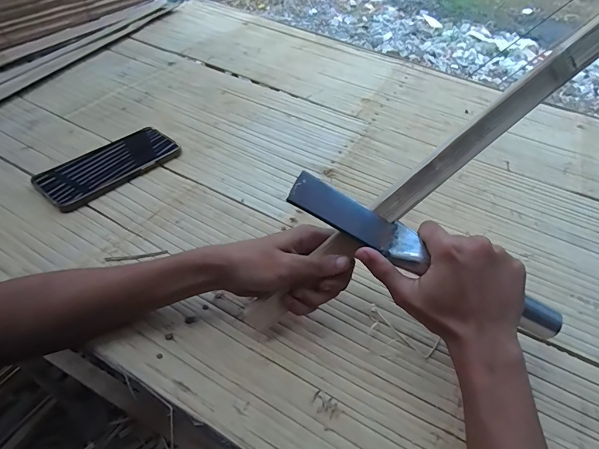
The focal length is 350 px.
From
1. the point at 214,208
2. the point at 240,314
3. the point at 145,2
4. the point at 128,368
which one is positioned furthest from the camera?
the point at 145,2

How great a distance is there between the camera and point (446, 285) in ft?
0.880

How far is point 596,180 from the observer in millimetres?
503

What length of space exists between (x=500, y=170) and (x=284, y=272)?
423mm

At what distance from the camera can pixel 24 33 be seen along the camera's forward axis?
70.1cm

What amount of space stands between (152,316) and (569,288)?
45.1 centimetres

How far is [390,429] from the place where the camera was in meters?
0.283

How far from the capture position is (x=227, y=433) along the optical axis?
28.3 cm

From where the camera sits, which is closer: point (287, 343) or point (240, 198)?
point (287, 343)

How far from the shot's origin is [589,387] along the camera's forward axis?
301 mm

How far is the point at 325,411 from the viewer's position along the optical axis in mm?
291

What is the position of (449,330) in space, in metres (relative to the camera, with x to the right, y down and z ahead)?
(0.119, 0.083, 0.265)

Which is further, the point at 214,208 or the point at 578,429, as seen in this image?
the point at 214,208

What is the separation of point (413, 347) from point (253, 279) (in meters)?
0.169

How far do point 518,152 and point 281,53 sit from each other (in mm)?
530

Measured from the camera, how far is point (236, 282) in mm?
310

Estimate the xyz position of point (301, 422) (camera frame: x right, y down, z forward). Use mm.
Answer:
(3, 161, 286)

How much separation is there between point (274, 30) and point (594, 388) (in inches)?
35.37

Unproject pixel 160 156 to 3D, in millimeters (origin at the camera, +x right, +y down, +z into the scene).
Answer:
(-190, -95, 507)

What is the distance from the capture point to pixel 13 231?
0.423 meters

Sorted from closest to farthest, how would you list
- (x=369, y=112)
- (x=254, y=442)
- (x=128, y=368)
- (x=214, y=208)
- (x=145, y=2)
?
(x=254, y=442)
(x=128, y=368)
(x=214, y=208)
(x=369, y=112)
(x=145, y=2)

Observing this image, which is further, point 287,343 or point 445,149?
point 287,343

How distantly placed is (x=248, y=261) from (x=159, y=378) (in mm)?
126
